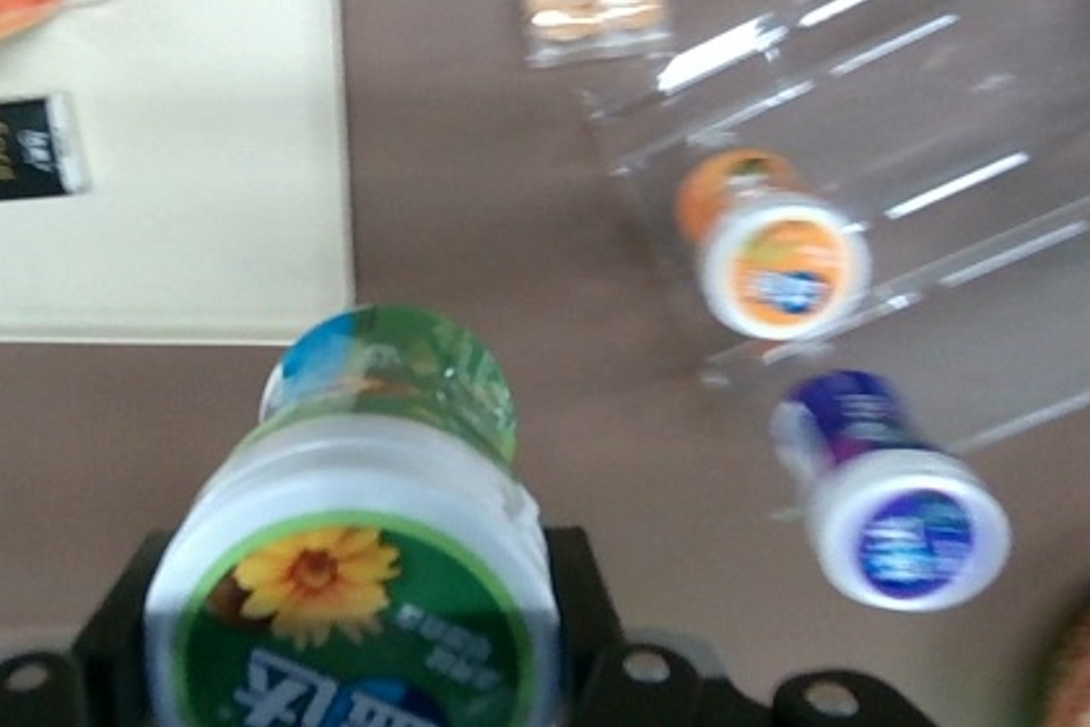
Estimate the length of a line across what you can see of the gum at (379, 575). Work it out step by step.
Real span ≈ 4.9 cm
Edge pixels: (152, 588), (548, 566)
Apparent span = sqrt((548 - 152)^2 + (588 - 566)^2) = 397 px
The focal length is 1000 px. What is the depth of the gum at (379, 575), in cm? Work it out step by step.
Distance from the camera = focal length * real span / apparent span = 1000 * 4.9 / 397 = 12.3 cm
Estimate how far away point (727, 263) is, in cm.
36.7
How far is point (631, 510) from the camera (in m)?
0.597
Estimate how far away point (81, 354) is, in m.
0.592
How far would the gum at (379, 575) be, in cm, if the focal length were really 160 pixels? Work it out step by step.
Distance from the camera = focal length * real span / apparent span = 160 * 4.9 / 397 = 2.0 cm
